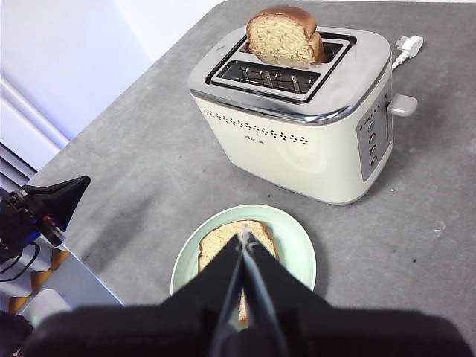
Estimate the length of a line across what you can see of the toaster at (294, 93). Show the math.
Physical span ≈ 28.3 cm
Opposite edges: (210, 51), (392, 142)
Span in the image = sqrt((392 - 210)^2 + (142 - 51)^2) = 203 px
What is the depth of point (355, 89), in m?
0.34
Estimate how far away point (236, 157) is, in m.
0.54
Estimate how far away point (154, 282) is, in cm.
50.5
